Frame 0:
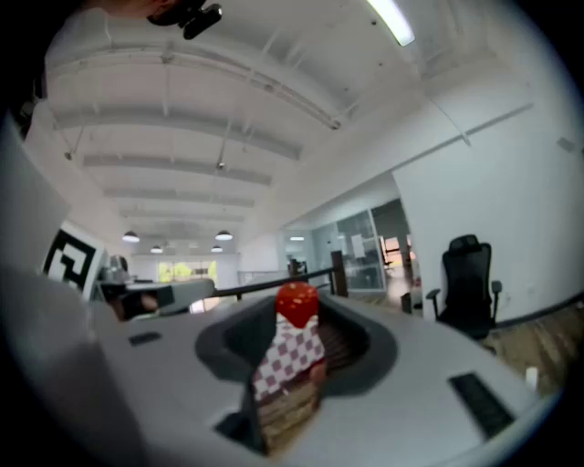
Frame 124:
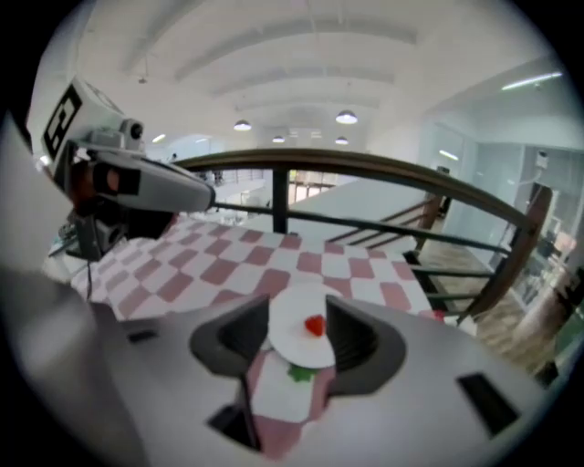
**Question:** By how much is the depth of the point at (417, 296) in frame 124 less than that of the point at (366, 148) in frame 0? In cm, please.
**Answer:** 137 centimeters

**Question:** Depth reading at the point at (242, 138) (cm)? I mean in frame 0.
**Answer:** Around 218 centimeters

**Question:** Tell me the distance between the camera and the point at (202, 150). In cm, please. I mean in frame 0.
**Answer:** Around 241 centimeters

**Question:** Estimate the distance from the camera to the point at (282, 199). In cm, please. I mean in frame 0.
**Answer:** Around 326 centimeters

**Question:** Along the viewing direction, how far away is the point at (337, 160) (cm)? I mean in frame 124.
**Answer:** Around 39 centimeters

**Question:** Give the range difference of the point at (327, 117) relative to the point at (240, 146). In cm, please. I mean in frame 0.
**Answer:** Around -72 centimeters

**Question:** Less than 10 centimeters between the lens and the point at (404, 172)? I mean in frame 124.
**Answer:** No

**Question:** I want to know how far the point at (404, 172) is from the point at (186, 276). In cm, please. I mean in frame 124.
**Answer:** Around 68 centimeters

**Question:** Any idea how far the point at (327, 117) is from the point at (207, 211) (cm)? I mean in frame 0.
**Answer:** Around 492 centimeters

